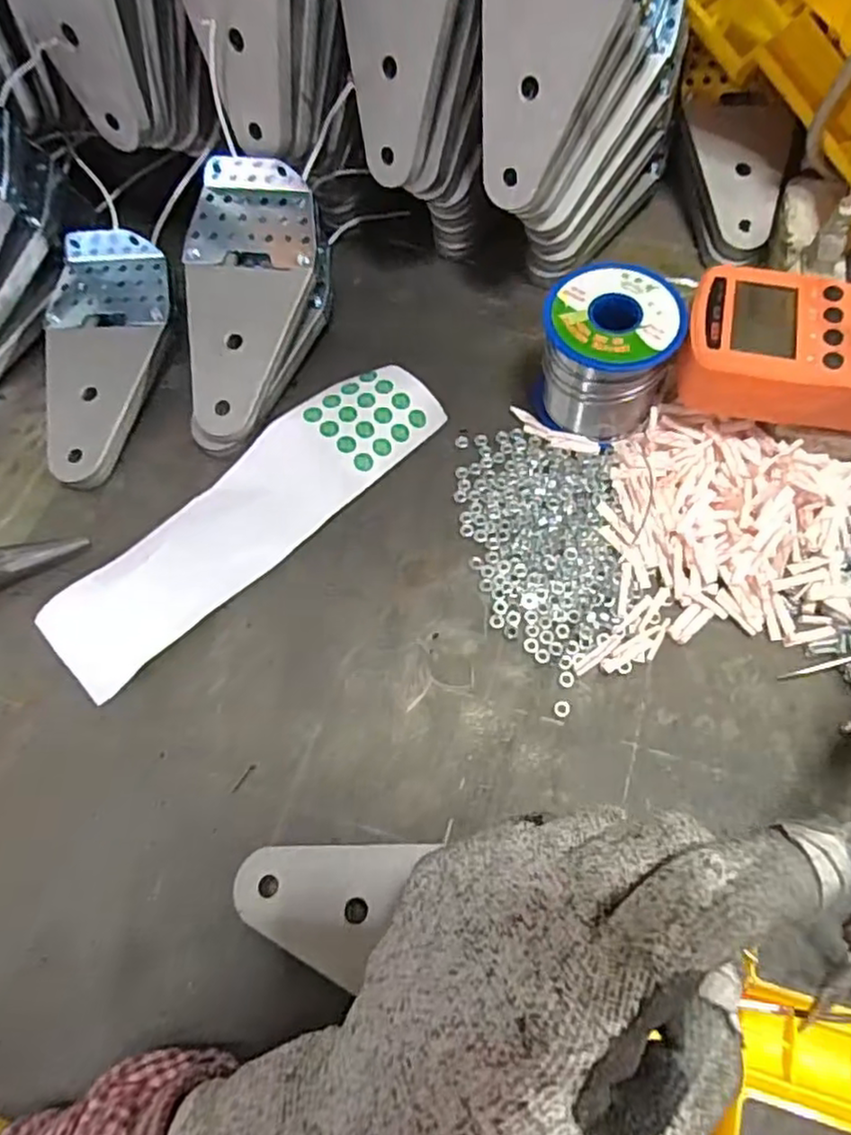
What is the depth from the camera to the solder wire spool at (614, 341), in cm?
34.1
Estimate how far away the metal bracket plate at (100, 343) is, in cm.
36.6
